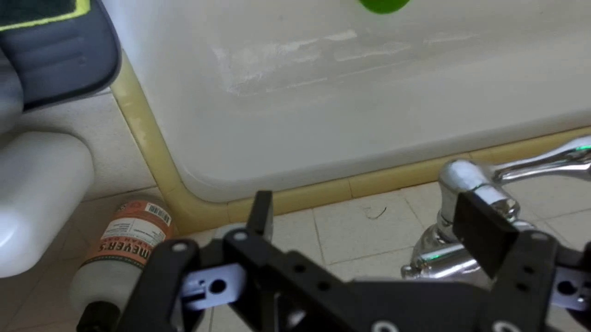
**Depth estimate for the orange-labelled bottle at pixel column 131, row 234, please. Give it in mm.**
319

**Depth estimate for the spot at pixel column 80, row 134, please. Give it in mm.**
336

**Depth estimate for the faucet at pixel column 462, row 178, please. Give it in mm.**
244

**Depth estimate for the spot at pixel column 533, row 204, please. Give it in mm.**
347

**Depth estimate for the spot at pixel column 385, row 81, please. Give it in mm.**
489

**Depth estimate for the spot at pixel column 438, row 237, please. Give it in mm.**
281

